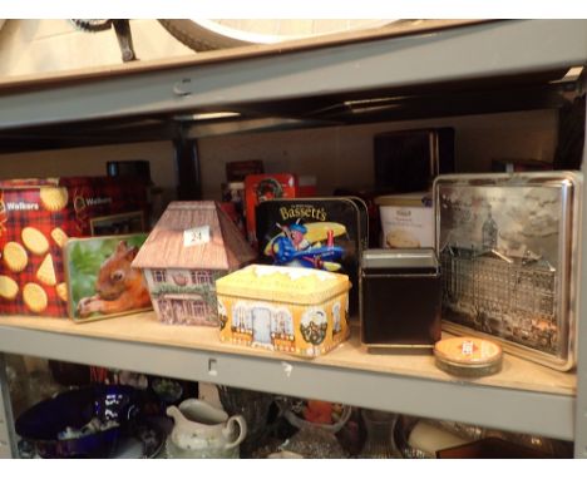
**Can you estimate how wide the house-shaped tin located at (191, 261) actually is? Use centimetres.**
14.9 cm

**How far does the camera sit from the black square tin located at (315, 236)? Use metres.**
1.097 m

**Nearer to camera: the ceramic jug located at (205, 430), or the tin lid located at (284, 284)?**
The tin lid

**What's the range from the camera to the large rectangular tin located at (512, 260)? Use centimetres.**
91.9 cm

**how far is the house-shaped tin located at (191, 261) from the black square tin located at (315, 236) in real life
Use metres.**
0.172 m

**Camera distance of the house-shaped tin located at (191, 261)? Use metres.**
1.086 m

